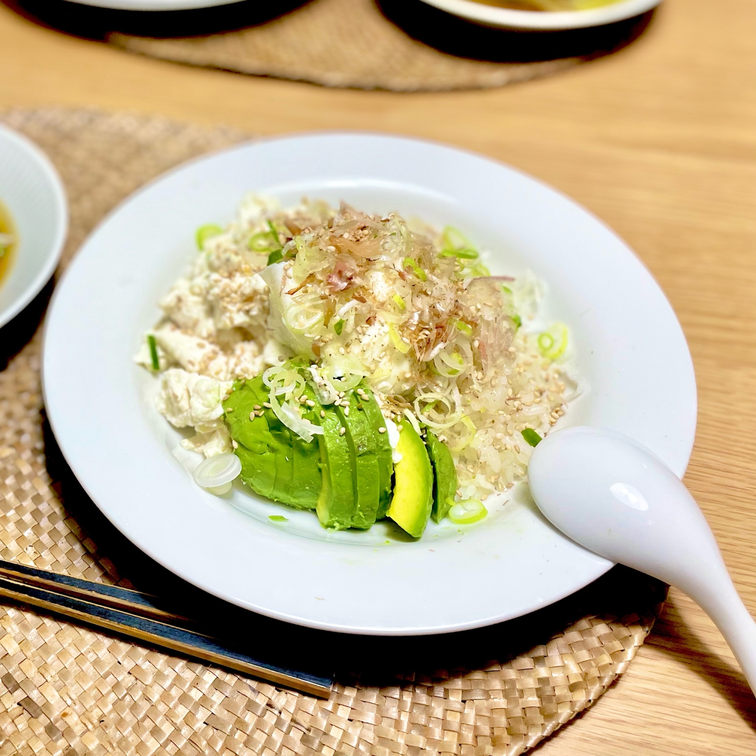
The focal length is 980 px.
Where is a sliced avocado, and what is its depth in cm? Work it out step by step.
Location: (361, 460)
Opposite edges: (352, 391), (369, 527)
Apparent size = sqrt((369 - 352)^2 + (527 - 391)^2) = 137 px
Physical size ≈ 4.7 cm
Depth = focal length * physical size / apparent size = 980 * 4.7 / 137 = 33.6 cm
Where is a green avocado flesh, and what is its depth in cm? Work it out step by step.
Location: (341, 462)
Opposite edges: (227, 425), (452, 498)
Apparent size = sqrt((452 - 227)^2 + (498 - 425)^2) = 237 px
Physical size ≈ 8.3 cm
Depth = focal length * physical size / apparent size = 980 * 8.3 / 237 = 34.3 cm
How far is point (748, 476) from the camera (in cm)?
37.5
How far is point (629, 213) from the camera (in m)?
0.481
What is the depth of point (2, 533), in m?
0.357
